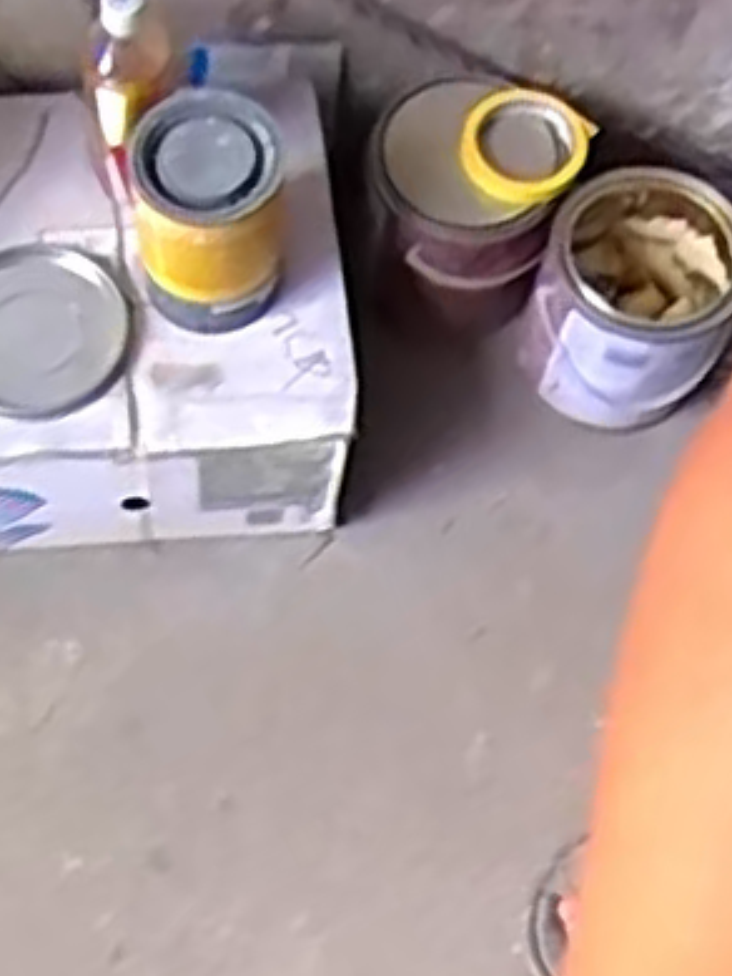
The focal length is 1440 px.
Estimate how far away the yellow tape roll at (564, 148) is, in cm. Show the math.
Endpoints: (457, 148), (591, 148)
Actual size ~ 10.9 cm
Size in pixels = 591 - 457 = 134 px
Depth = focal length * actual size / size in pixels = 1440 * 10.9 / 134 = 117.1 cm
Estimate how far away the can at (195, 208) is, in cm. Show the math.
Endpoints: (205, 86), (211, 332)
Actual size ~ 18.1 cm
Size in pixels = sqrt((211 - 205)**2 + (332 - 86)**2) = 246 px
Depth = focal length * actual size / size in pixels = 1440 * 18.1 / 246 = 106.0 cm
